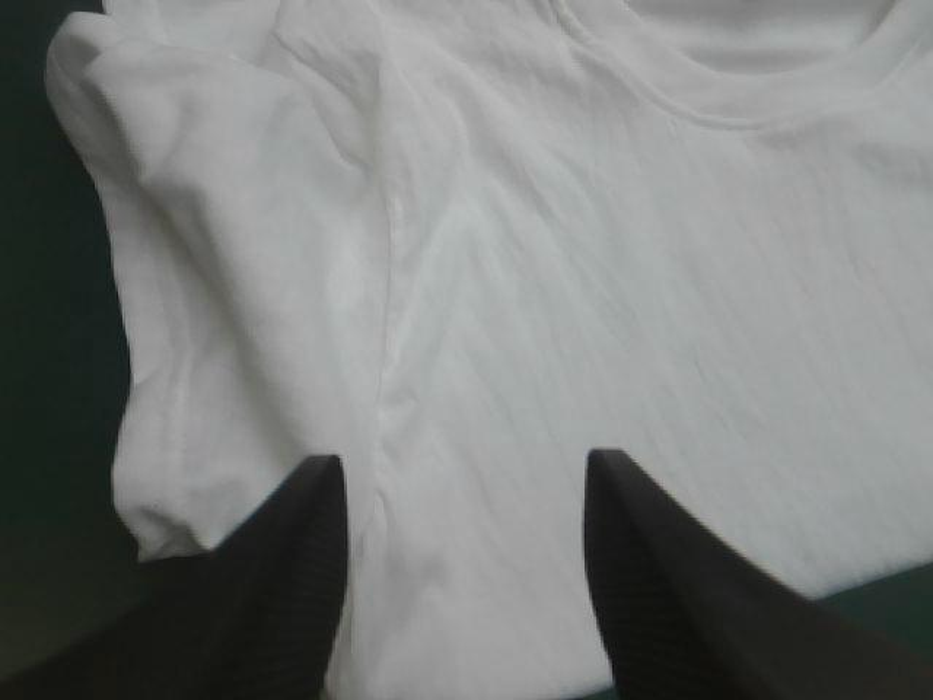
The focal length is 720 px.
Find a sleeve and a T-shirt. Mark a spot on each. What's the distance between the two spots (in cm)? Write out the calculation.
Sleeve: at (235, 168), depth ≈ 21.6 cm
T-shirt: at (455, 247), depth ≈ 26.5 cm
Difference in the image plane ≈ 6.8 cm
Depth difference = 26.5 − 21.6 = 4.9 cm
Straight-line distance = √(difference in the image plane² + depth difference²) = √(6.8² + 4.9²) = 8.4 cm
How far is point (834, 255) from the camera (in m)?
0.29
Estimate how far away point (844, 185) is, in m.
0.30
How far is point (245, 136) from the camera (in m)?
0.22
